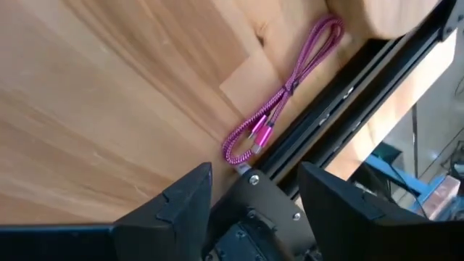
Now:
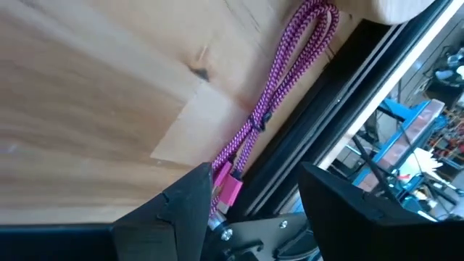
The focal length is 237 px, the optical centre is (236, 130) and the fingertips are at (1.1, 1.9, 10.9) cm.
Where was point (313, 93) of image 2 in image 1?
[328, 88]
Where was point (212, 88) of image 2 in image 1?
[263, 54]
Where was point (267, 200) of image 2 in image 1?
[285, 174]
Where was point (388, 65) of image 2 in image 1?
[386, 81]
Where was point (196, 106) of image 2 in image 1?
[252, 63]
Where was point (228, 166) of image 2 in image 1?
[264, 117]
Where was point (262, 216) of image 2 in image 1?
[281, 188]
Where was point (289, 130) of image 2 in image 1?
[310, 112]
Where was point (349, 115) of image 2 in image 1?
[355, 116]
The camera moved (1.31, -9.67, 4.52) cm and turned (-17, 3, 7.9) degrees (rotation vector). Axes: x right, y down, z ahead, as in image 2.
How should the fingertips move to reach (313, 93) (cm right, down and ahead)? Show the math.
Same point in image 1: (328, 88)
Lens distortion: small
Without the rotation = (328, 88) rotated by (17, -3, -7.9) degrees = (311, -2)
Parallax in y = -2 - 93 = -95 px
Pixels from centre = -2 - 130 = -132 px
Depth = (focal length * move down - pixels from centre * move ahead) / parallax = (237 * (-9.67) - (-132) * 4.52) / (-95) = (-2291.79 - (-596.64)) / (-95) = -1695.15 / (-95) = 17.8 cm
Right of the camera = (x - centre x) * depth / focal length = (313 - 236) * 17.8 / 237 = 5.8 cm
Down from the camera = (y - centre y) * depth / focal length = (93 - 130) * 17.8 / 237 = -2.8 cm
From the fingertips = (right, down, depth) - fingertips = (5.8, -2.8, 17.8) - (1.1, 1.9, 10.9) = (4.7, -4.7, 6.9) cm
Between the fingers? no
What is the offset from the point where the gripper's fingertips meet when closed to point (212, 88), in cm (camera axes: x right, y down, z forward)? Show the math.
Same point in image 1: (263, 54)
Lens distortion: small
Without the rotation = (263, 54) rotated by (17, -3, -7.9) degrees = (236, -37)
Parallax in y = -37 - 88 = -125 px
Pixels from centre = -37 - 130 = -167 px
Depth = (focal length * move down - pixels from centre * move ahead) / parallax = (237 * (-9.67) - (-167) * 4.52) / (-125) = (-2291.79 - (-754.84)) / (-125) = -1536.95 / (-125) = 12.3 cm
Right of the camera = (x - centre x) * depth / focal length = (212 - 236) * 12.3 / 237 = -1.2 cm
Down from the camera = (y - centre y) * depth / focal length = (88 - 130) * 12.3 / 237 = -2.2 cm
From the fingertips = (right, down, depth) - fingertips = (-1.2, -2.2, 12.3) - (1.1, 1.9, 10.9) = (-2.3, -4.1, 1.4) cm
Between the fingers? no
